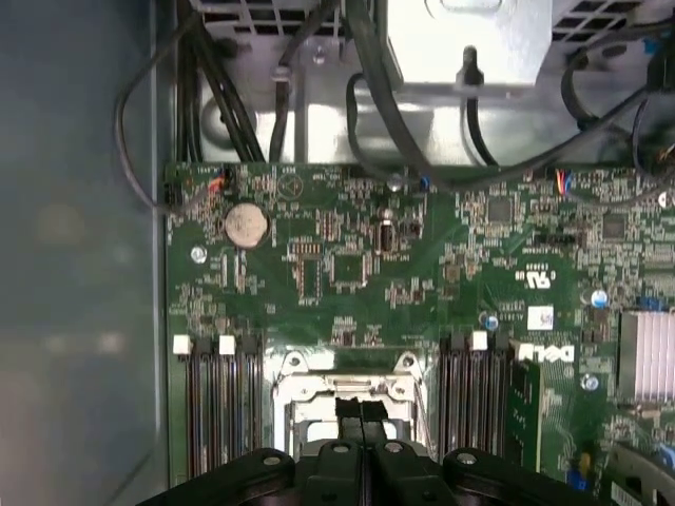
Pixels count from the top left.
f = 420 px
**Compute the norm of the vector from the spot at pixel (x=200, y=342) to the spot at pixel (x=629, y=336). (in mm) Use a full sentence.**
As the crow flies, the spot at pixel (x=200, y=342) to the spot at pixel (x=629, y=336) is 206 millimeters.

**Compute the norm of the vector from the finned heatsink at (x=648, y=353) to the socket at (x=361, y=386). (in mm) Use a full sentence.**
As the crow flies, the finned heatsink at (x=648, y=353) to the socket at (x=361, y=386) is 141 millimeters.

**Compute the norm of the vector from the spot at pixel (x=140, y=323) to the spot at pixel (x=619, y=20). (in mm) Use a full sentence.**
As the crow flies, the spot at pixel (x=140, y=323) to the spot at pixel (x=619, y=20) is 253 millimeters.

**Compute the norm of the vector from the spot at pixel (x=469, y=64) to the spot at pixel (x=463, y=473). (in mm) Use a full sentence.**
As the crow flies, the spot at pixel (x=469, y=64) to the spot at pixel (x=463, y=473) is 111 millimeters.

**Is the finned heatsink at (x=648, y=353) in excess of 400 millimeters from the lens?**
no

